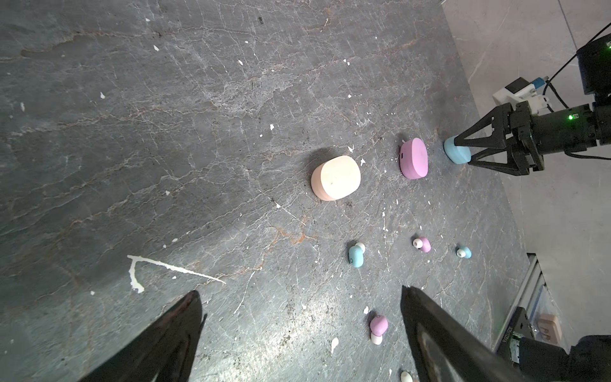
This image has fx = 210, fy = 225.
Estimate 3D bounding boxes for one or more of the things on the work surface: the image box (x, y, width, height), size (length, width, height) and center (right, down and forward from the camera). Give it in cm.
1. beige rounded block: [311, 155, 50, 46], [5.8, 3.9, 2.7], [3.1, -1.3, 24.0] cm

